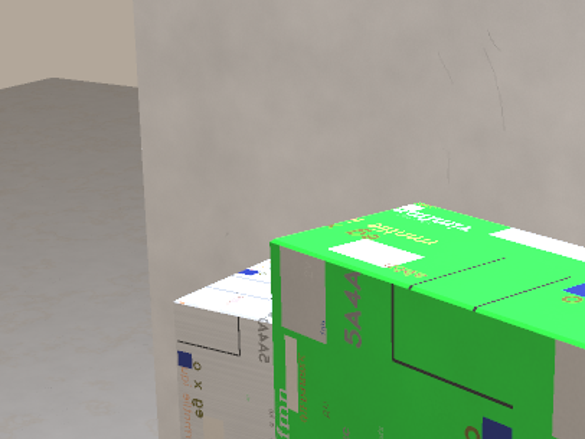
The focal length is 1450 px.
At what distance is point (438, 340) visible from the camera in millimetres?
336

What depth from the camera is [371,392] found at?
14.17 inches

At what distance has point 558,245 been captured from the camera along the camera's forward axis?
369 mm

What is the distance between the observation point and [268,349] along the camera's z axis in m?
0.482

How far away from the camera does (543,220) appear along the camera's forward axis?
0.800 m

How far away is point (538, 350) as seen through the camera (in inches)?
12.28

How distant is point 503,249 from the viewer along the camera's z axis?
36.7 cm

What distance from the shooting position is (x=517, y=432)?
32.1 centimetres
